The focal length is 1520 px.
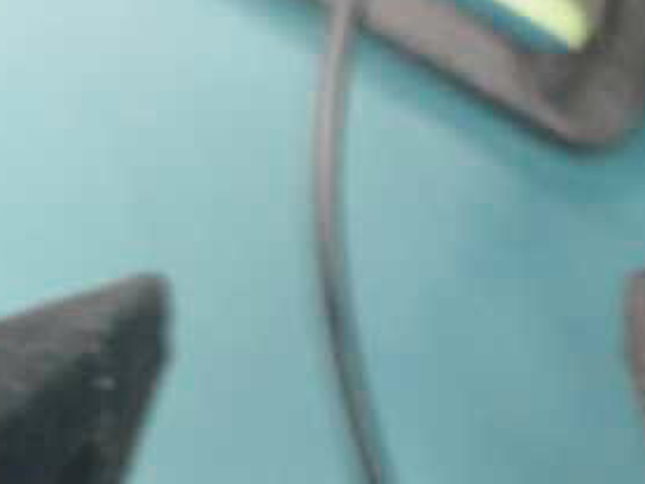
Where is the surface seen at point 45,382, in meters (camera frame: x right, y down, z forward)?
(-0.020, 0.010, 0.112)

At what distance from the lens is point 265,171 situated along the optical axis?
23.9 centimetres

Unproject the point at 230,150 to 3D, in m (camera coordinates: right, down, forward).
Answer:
(-0.014, -0.014, 0.241)

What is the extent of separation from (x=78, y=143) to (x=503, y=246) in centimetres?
6.8

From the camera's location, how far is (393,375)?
22.5 cm

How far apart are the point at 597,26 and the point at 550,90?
0.045 ft

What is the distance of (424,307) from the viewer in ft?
0.752

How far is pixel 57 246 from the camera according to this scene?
0.769 feet

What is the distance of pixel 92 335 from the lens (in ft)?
0.410

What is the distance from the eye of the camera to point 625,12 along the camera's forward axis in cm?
24.1

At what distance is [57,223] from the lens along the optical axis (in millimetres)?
236

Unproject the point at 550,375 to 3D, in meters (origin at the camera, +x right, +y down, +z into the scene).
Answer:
(0.034, 0.020, 0.224)

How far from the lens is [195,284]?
231mm

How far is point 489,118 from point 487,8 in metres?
0.019

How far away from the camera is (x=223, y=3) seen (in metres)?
0.251

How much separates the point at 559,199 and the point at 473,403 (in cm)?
3.6

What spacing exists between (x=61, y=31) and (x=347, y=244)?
5.9 centimetres
